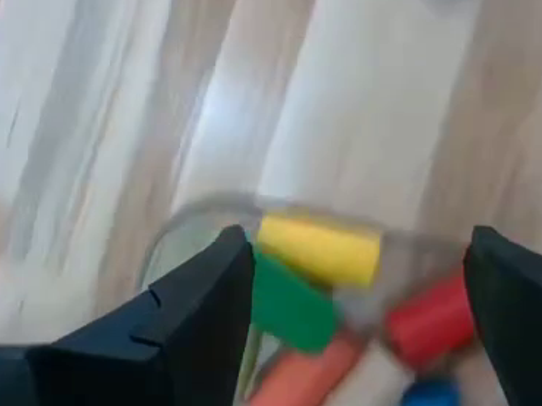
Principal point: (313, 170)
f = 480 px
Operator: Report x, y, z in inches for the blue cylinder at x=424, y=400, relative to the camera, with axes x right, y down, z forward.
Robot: 2.2, 4.6, 9.5
